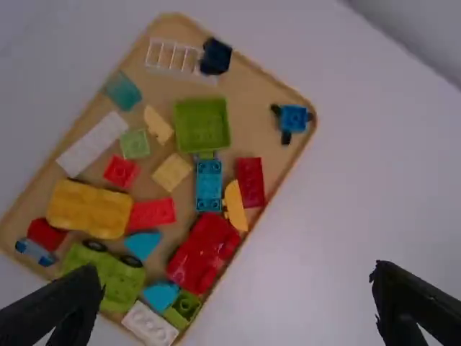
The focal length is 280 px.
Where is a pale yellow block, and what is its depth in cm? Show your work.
Pixel: (172, 171)
Edge pixels: (160, 185), (183, 159)
Size in pixels = √((183 - 160)² + (185 - 159)²) = 35 px
Physical size ≈ 4.4 cm
Depth = focal length · physical size / size in pixels = 280 · 4.4 / 35 = 35.2 cm
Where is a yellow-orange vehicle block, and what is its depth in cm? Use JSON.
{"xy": [88, 209], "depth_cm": 33.6}
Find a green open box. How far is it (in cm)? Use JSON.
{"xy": [202, 125], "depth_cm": 35.0}
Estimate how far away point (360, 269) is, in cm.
38.8
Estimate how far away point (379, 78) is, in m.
0.416
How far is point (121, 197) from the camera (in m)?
0.342
